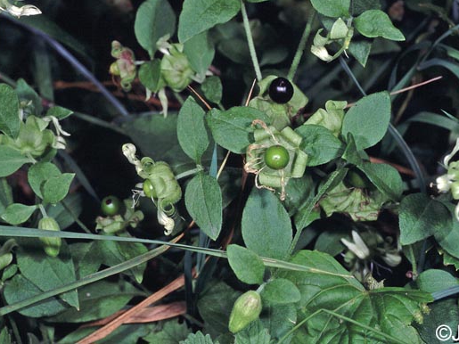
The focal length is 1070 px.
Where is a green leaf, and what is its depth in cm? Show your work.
Pixel: (349, 306)
Edge pixels: (276, 274), (415, 331)
Apparent size = √((415 - 276)² + (331 - 274)²) = 150 px
Physical size ≈ 4.2 cm
Depth = focal length · physical size / apparent size = 1070 · 4.2 / 150 = 30.0 cm
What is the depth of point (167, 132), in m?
0.374
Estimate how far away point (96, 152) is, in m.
0.398
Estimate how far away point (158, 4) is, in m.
0.359
